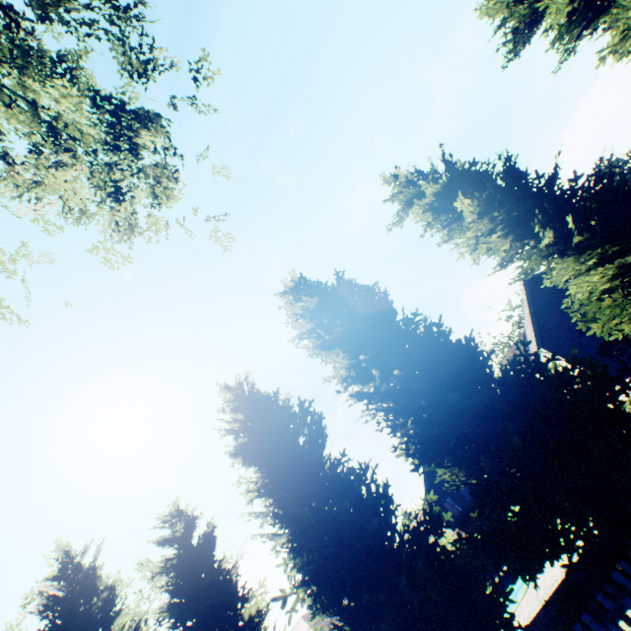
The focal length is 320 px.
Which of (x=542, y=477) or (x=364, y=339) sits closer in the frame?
(x=542, y=477)

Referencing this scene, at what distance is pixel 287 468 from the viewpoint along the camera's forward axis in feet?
31.9

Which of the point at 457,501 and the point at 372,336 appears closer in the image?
the point at 372,336

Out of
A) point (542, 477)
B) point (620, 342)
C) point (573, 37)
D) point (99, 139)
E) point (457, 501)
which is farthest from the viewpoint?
point (457, 501)

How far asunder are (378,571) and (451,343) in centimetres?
616

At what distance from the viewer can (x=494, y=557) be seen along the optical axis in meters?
6.34

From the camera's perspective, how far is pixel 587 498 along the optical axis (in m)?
5.51

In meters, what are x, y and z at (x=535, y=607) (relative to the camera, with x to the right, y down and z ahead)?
(5.87, 7.79, 8.41)

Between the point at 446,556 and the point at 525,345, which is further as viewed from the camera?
the point at 446,556

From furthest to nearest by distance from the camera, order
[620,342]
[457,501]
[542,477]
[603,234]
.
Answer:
[457,501], [620,342], [603,234], [542,477]

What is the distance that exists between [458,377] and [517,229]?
5251 millimetres

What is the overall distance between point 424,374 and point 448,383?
0.85m

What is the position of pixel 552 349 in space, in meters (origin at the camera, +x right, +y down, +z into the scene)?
(20.96, 3.01, 27.89)

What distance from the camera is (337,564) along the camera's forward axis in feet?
25.1

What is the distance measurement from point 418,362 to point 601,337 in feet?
88.9

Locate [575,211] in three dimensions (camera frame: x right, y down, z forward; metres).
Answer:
(7.60, -3.04, 9.23)

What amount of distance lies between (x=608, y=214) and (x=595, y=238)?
65 centimetres

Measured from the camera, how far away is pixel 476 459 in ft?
25.3

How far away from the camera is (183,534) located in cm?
1165

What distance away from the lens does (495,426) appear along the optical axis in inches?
298

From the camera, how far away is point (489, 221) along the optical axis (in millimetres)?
10375

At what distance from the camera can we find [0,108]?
8969 mm

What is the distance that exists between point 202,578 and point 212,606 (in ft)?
3.00
